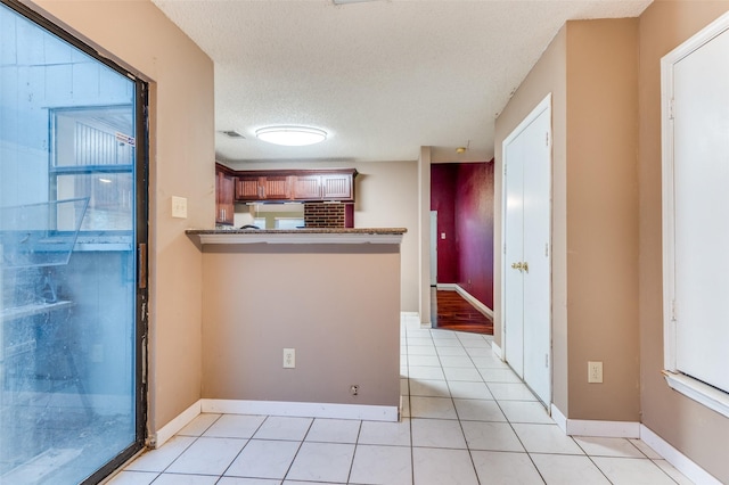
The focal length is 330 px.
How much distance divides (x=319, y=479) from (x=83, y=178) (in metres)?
1.75

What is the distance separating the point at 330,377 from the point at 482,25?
90.2 inches

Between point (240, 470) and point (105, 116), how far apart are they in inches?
71.4

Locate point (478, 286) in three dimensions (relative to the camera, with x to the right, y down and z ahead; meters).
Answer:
(2.07, 0.79, 5.99)

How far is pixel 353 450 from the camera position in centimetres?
173

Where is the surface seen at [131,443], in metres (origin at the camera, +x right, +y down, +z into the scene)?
(-1.18, 1.02, 1.68)

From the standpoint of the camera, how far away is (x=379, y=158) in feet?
16.5

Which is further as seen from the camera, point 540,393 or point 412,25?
point 540,393

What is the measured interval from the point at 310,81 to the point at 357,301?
1.77 meters

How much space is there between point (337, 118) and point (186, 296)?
7.49 ft

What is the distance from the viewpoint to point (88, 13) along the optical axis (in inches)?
54.2

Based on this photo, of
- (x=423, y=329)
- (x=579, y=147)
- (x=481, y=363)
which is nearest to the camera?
(x=579, y=147)

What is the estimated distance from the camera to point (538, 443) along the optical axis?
180 centimetres

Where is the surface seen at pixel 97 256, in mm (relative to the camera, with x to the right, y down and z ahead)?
(-1268, 68, 1570)

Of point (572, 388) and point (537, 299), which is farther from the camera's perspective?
point (537, 299)

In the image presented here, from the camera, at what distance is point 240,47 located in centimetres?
215

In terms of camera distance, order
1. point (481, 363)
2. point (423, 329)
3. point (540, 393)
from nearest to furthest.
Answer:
point (540, 393) < point (481, 363) < point (423, 329)

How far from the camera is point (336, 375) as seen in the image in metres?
2.06

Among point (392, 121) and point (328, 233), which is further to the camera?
point (392, 121)

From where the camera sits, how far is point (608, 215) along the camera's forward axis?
1.86m

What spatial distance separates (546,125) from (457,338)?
8.41 feet

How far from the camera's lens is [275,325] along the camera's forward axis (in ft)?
6.84

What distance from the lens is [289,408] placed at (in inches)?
81.9
